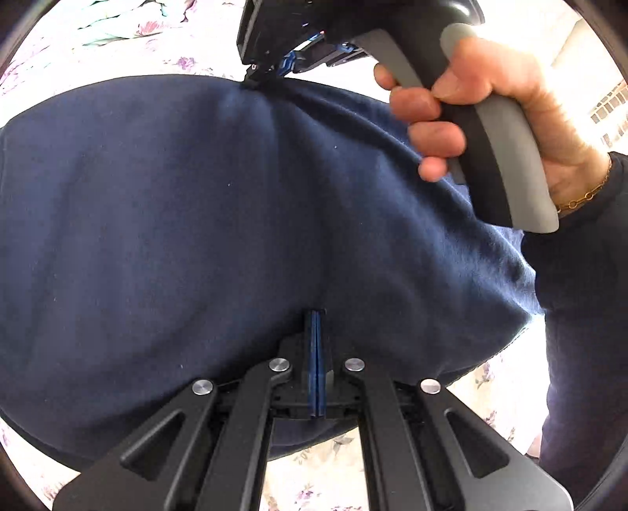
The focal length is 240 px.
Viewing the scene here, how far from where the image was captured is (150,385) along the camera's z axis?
7.2cm

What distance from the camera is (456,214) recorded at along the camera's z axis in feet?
0.520

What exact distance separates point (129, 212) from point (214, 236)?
0.044 metres

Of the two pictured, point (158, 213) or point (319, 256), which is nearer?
point (158, 213)

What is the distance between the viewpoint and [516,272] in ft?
0.560

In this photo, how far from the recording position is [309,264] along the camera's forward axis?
0.123 m

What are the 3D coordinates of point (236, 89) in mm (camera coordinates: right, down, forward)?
(-54, -121, 137)

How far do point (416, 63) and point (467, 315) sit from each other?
162 mm

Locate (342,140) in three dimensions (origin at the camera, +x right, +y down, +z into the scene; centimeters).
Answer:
(2.1, -8.1, 15.2)

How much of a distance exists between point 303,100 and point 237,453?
0.649 ft

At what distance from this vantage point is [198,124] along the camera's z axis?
0.115 m

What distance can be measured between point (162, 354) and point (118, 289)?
32mm

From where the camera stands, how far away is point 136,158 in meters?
0.093

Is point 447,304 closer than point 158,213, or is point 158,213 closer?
point 158,213

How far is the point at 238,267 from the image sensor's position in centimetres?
10.7

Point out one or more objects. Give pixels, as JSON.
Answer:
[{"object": "dark sleeve", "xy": [589, 295]}]

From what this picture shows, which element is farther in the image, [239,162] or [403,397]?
[239,162]

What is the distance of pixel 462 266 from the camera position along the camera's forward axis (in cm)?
15.1
